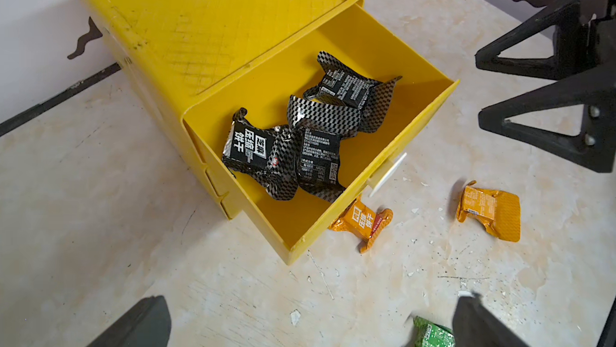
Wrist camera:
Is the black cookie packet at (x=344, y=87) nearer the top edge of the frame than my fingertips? Yes.
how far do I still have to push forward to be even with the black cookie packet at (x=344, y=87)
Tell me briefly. 22.0 centimetres along the approach axis.
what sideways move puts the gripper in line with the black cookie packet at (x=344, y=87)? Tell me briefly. From here, 3.9 centimetres right.
